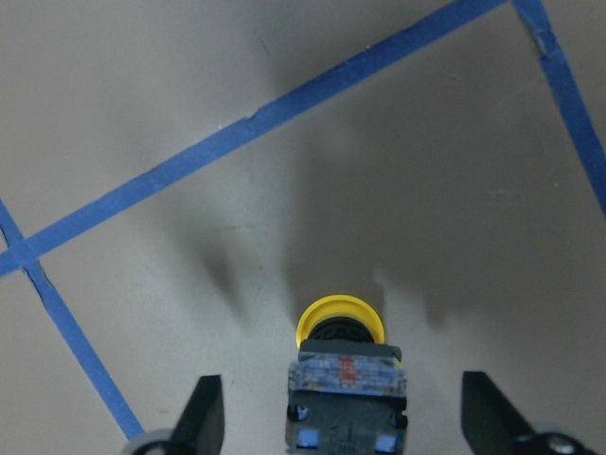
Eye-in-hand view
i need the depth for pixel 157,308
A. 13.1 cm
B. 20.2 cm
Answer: B
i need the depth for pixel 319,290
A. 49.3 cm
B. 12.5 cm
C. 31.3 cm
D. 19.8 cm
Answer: D
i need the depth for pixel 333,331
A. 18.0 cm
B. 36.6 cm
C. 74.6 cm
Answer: A
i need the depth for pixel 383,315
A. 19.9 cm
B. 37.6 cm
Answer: A
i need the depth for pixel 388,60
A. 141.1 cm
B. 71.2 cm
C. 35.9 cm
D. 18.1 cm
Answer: D
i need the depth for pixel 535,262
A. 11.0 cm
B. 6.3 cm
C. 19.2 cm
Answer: C
